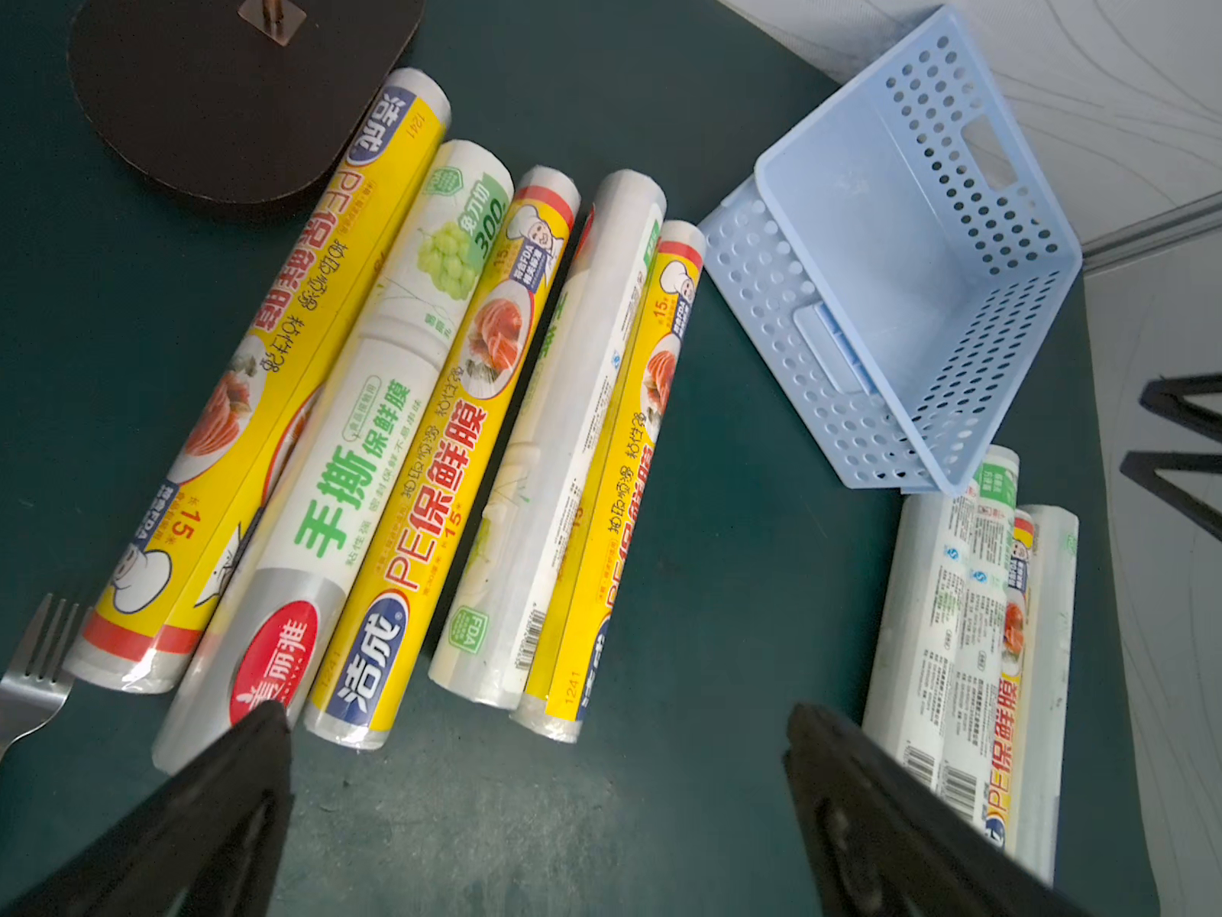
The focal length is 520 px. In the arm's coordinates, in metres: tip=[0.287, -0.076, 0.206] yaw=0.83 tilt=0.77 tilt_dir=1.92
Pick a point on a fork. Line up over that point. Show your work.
Fork: pixel (32, 689)
Spot straight below the gripper: (405, 628)
Offset right in the picture ~ -0.142 m
Offset up in the picture ~ -0.019 m
Picture right, in the arm's axes = (cos(yaw), sin(yaw)) = (cos(0.83), sin(0.83)) = (0.675, 0.738)
Picture up, in the arm's axes = (-sin(yaw), cos(yaw)) = (-0.738, 0.675)
Move = offset right * picture right + offset up * picture up = -0.142 * (0.675, 0.738) + (-0.019) * (-0.738, 0.675) = (-0.082, -0.118) m
Goal = tip + move = (0.287, -0.076) + (-0.082, -0.118) = (0.205, -0.194) m
Distance to move = sqrt((-0.082)**2 + (-0.118)**2) = 0.144 m
Lined up already (within 0.02 m)? 0.144 >= 0.02, so no
